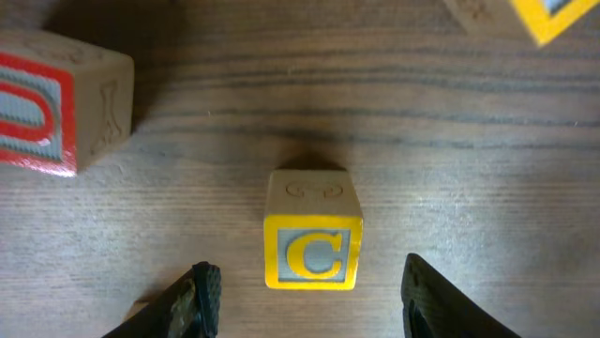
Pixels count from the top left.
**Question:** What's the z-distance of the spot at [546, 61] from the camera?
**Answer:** Around 9.8 centimetres

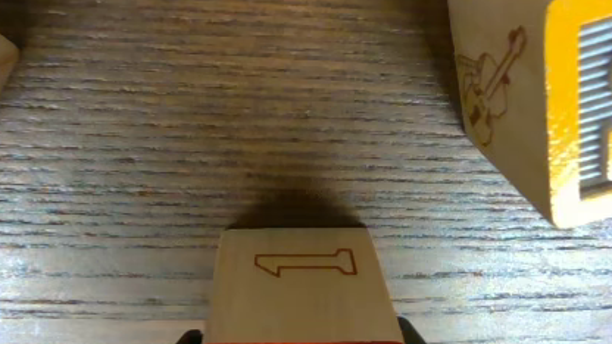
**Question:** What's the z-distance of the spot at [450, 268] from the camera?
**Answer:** Around 10.4 centimetres

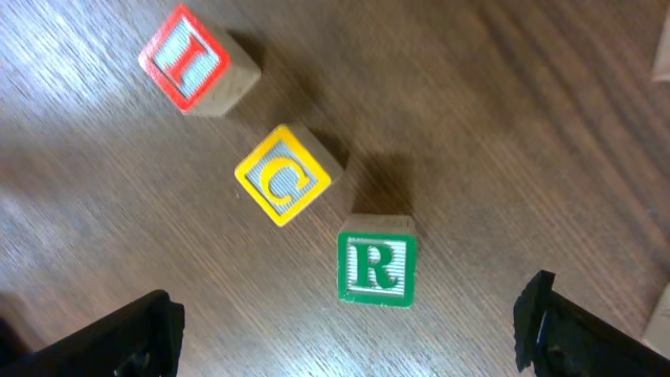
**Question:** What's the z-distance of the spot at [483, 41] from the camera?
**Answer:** Around 13.8 centimetres

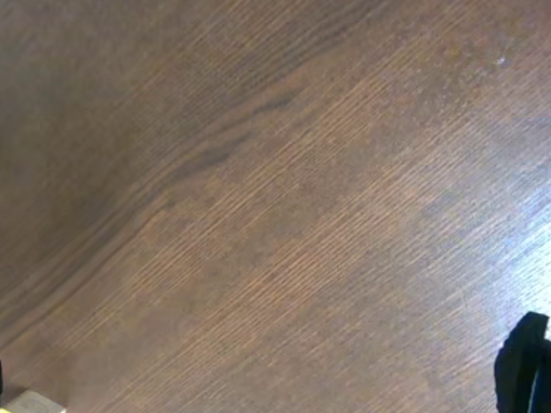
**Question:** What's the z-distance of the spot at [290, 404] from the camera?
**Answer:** Around 29.4 centimetres

